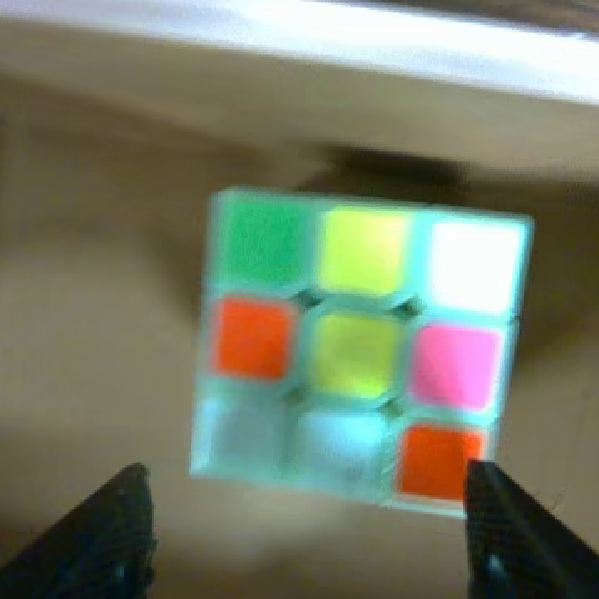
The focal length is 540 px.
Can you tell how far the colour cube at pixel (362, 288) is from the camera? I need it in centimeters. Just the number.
9.8
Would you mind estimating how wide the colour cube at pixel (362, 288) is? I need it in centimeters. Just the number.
5.7
